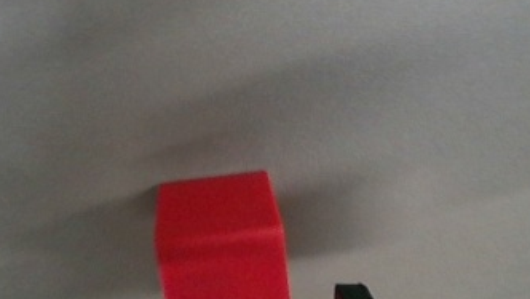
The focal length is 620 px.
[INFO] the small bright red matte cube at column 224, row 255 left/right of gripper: right
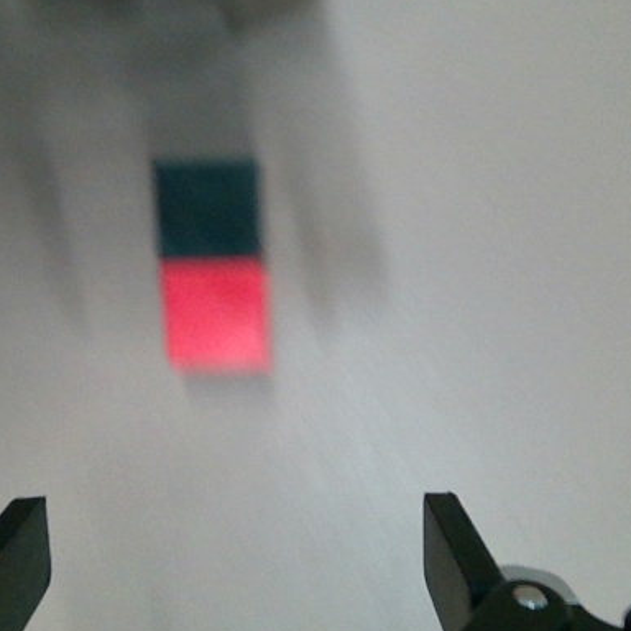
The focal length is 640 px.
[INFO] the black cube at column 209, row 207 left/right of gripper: left
